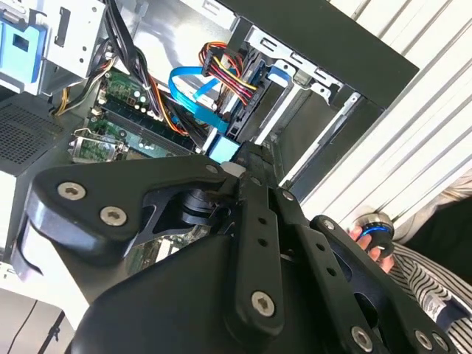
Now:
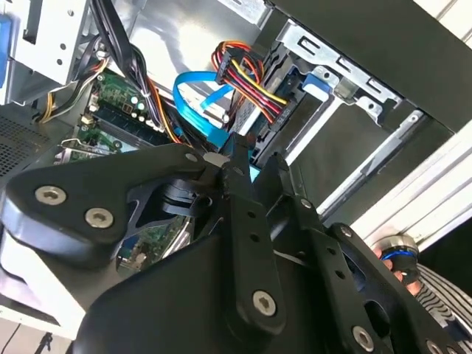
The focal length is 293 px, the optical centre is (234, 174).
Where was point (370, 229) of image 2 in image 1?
[349, 208]
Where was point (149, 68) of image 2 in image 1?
[149, 66]
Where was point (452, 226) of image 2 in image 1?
[422, 204]
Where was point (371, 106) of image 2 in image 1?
[322, 90]
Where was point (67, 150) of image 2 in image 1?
[79, 138]
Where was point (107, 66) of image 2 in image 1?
[113, 65]
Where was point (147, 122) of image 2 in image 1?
[148, 112]
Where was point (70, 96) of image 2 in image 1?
[81, 92]
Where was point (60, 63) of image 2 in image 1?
[82, 61]
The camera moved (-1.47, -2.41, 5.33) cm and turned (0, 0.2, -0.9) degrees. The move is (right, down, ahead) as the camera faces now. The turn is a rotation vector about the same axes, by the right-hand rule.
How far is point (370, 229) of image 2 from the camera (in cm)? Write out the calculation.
Same point in image 1: (349, 208)
Lens distortion: small
With the camera's turn undone = (349, 208) rotated by (0, -0.2, 0.9) degrees = (347, 210)
Parallax in x = 347 - 370 = -23 px
Pixels from centre = 347 - 234 = 113 px
Depth = (focal length * move right - pixels from centre * move ahead) / parallax = (293 * (-1.47) - 113 * 5.33) / (-23) = (-430.71 - 602.29) / (-23) = -1033 / (-23) = 44.9 cm
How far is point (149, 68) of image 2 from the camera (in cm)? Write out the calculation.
Same point in image 1: (149, 66)
Lens distortion: small
With the camera's turn undone = (149, 66) rotated by (0, -0.2, 0.9) degrees = (150, 65)
Parallax in y = 65 - 68 = -3 px, too small to triangulate
Depth by eye ≈ 33.6 cm
